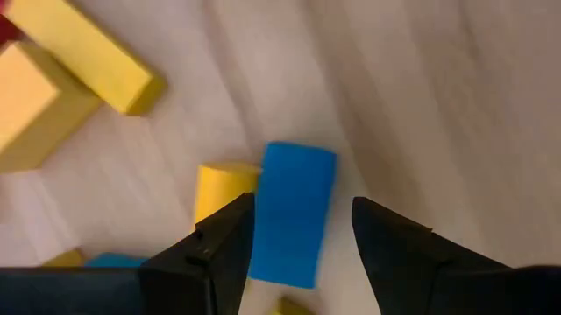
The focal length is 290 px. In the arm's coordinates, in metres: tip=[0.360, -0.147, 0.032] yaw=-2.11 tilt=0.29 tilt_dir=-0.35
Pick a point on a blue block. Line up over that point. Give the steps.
Blue block: pixel (296, 178)
Where the gripper would land: (308, 204)
Gap right in the image ≈ -0.005 m
Gap up in the image ≈ 0.011 m
Image right, in the arm's axes = (cos(yaw), sin(yaw)) = (cos(-2.11), sin(-2.11)) = (-0.513, -0.858)
Image up, in the arm's axes = (-sin(yaw), cos(yaw)) = (0.858, -0.513)
Move = gap right × image right + gap up × image up = -0.005 × (-0.513, -0.858) + 0.011 × (0.858, -0.513) = (0.012, -0.001) m
New position = tip + move = (0.360, -0.147) + (0.012, -0.001) = (0.372, -0.148) m
Distance to move = √(0.012² + (-0.001)²) = 0.012 m
Lined up before moving (within 0.02 m)? 0.012 < 0.02, so yes
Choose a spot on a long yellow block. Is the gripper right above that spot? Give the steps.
Long yellow block: pixel (226, 179)
Where the gripper would land: (308, 204)
Gap right in the image ≈ -0.034 m
Gap up in the image ≈ 0.011 m
Image right, in the arm's axes = (cos(yaw), sin(yaw)) = (cos(-2.11), sin(-2.11)) = (-0.513, -0.858)
Image up, in the arm's axes = (-sin(yaw), cos(yaw)) = (0.858, -0.513)
Move = gap right × image right + gap up × image up = -0.034 × (-0.513, -0.858) + 0.011 × (0.858, -0.513) = (0.027, 0.024) m
New position = tip + move = (0.360, -0.147) + (0.027, 0.024) = (0.387, -0.123) m
Distance to move = √(0.027² + 0.024²) = 0.036 m
Lined up (within 0.02 m)? 0.036 ≥ 0.02, so no
